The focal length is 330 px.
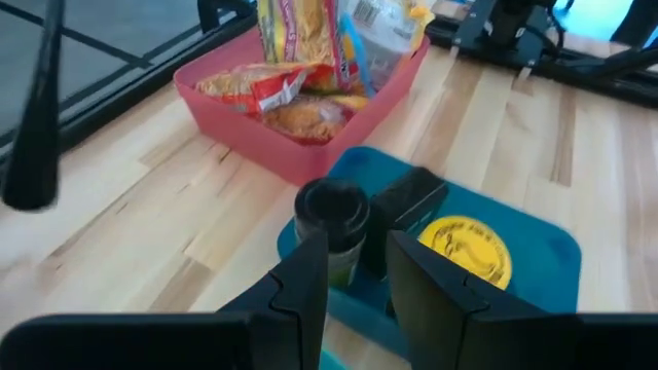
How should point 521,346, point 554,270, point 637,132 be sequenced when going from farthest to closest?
1. point 637,132
2. point 554,270
3. point 521,346

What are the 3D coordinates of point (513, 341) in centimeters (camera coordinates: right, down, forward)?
(2.5, 2.1, 4.6)

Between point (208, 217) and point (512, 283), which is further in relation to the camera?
point (208, 217)

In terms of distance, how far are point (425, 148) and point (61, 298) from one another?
0.36 metres

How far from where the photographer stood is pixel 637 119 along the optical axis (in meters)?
0.44

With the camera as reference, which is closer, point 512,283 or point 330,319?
point 330,319

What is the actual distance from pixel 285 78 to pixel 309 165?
8.4 cm

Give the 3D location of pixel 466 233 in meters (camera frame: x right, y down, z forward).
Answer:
(0.072, 0.024, 0.177)

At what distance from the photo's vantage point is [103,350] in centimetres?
3.5

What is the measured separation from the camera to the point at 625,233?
32.2 cm

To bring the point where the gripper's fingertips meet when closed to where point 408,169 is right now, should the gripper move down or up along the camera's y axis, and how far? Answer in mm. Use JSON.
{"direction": "up", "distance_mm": 35}

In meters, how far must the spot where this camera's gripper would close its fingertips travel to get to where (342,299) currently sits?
0.12

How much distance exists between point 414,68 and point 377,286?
11.01 inches

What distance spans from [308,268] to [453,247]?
11.8cm

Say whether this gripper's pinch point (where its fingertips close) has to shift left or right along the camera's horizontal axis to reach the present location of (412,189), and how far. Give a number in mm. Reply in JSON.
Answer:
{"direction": "right", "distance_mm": 47}

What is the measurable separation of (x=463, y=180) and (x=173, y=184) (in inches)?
11.76

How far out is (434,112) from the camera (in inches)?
16.78

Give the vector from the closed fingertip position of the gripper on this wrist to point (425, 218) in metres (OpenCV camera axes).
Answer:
(0.055, 0.002, 0.122)

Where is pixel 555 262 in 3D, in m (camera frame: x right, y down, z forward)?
(0.167, 0.055, 0.245)

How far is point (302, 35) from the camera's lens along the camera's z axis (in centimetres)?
33.9

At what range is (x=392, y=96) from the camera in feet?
1.27

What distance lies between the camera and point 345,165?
0.918 ft

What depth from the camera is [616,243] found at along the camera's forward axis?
314mm

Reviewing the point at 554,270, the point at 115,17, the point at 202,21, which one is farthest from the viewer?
the point at 115,17

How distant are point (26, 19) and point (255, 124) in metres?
2.95

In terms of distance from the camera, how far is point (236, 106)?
0.29 m

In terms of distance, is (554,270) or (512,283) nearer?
(554,270)
